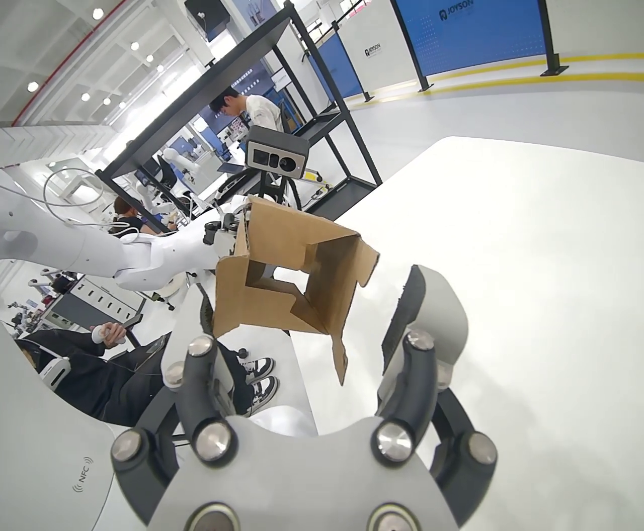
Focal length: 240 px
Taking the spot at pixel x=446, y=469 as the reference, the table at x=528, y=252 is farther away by 25 centimetres.
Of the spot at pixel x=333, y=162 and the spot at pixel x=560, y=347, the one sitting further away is the spot at pixel x=333, y=162.
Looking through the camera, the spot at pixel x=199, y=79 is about 73 centimetres away.
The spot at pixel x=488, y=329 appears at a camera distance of 28 centimetres.
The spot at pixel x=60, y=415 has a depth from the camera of 28 centimetres.
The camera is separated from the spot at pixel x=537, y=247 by 31 centimetres.
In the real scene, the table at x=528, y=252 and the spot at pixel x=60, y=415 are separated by 64 centimetres, point to point.
